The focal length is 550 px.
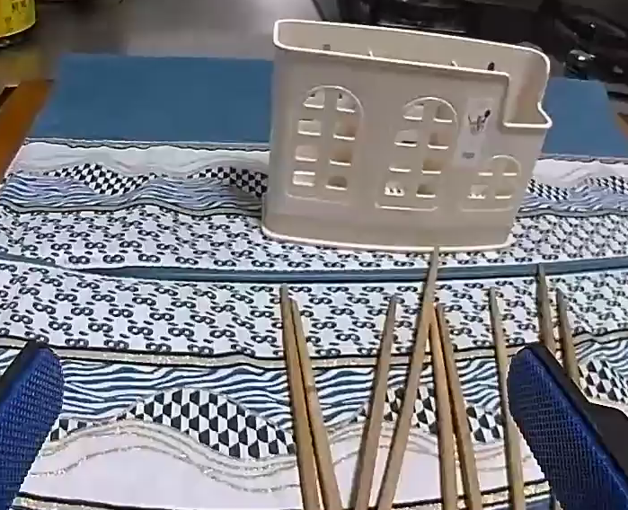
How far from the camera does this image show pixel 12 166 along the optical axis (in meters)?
0.42

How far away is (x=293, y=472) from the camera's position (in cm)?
26.8

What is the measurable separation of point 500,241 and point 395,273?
0.324 ft

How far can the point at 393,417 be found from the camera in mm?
301

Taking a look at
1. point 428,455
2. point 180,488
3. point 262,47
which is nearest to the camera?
point 180,488

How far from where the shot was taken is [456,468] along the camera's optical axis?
277 millimetres

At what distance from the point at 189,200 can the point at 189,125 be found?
121 mm

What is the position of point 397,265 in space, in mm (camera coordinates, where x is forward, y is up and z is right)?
(389, -8, 59)

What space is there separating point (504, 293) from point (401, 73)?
0.18 m

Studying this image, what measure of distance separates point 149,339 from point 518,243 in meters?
0.29

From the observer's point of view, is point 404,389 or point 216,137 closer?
point 404,389

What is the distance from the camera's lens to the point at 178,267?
0.36 m

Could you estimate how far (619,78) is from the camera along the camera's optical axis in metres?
0.86

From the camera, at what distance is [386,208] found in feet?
1.24

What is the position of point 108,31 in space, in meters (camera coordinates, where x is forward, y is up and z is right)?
(0.717, 0.319, -0.298)

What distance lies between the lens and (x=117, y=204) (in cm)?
39.7

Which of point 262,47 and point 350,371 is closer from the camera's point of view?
point 350,371

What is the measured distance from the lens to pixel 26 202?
15.36 inches

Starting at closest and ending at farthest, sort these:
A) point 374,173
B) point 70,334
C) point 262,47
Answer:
point 70,334, point 374,173, point 262,47

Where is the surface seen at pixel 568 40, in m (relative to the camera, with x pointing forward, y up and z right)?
(0.934, 0.400, 0.499)

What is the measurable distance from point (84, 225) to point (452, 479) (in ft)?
0.95

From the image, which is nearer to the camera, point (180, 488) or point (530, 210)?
point (180, 488)

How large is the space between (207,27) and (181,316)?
1.908ft
